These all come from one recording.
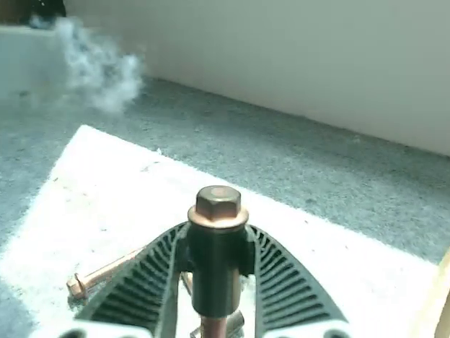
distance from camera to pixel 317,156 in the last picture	0.40 m.
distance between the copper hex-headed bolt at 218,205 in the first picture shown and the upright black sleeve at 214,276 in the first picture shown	0.03 m.
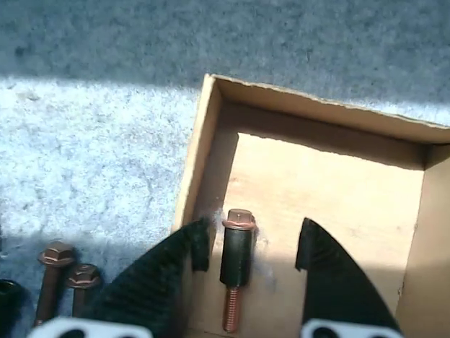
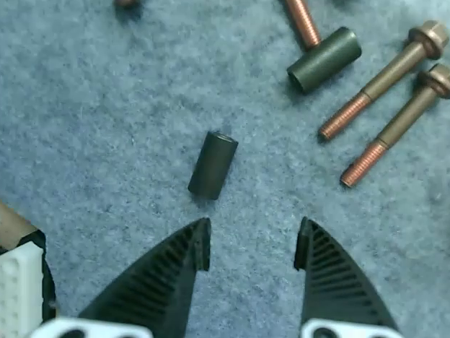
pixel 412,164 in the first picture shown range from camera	0.39 m.
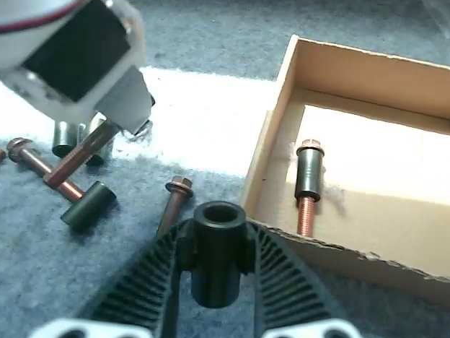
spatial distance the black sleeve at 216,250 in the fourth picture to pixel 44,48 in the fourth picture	0.08 m.
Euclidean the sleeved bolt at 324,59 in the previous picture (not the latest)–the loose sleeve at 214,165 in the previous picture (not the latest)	0.08 m.
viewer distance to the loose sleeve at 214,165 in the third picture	0.17 m.
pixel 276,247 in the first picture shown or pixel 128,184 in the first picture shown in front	Pixel 276,247 in the first picture shown.
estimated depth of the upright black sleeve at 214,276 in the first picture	0.12 m.
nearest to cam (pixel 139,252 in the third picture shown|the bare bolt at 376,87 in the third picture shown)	The bare bolt at 376,87 in the third picture shown.
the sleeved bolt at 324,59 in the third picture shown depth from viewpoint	0.16 m.
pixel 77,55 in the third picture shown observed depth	0.18 m.
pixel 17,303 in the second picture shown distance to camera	0.21 m.
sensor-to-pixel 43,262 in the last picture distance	0.21 m.
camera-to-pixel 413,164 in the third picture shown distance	0.17 m.
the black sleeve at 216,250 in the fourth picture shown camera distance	0.11 m.
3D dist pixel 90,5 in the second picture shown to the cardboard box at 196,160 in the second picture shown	0.13 m.
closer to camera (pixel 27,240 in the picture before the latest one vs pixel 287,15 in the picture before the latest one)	Pixel 287,15 in the picture before the latest one.
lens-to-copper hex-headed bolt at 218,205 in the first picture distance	0.11 m.
